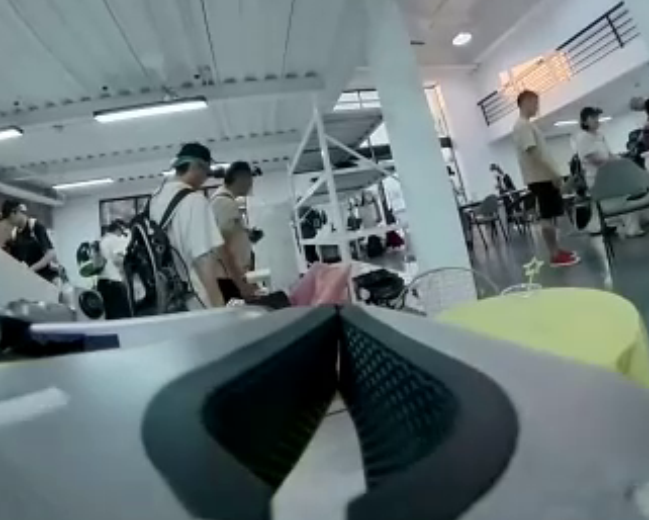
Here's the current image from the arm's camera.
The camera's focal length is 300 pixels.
How far off is the point at (423, 237) from whoever took this picture? 1.78 metres
In three-dimensional space, how far apart are the point at (371, 15) and the point at (461, 272)? 1.80 metres
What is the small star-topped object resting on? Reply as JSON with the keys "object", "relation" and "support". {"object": "star-topped object", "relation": "on", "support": "yellow-green round table"}
what depth is the yellow table at (575, 338) at 0.63 metres
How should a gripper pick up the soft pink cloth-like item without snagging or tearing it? Pinch a fold of it gently and lift it slowly, keeping it clear of anything it could catch on.
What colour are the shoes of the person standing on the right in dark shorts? The shoes are red.
how far away is the yellow table at (575, 338) from the point at (187, 152) 1.71 metres
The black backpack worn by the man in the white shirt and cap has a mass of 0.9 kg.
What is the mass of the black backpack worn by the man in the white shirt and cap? 0.9 kg
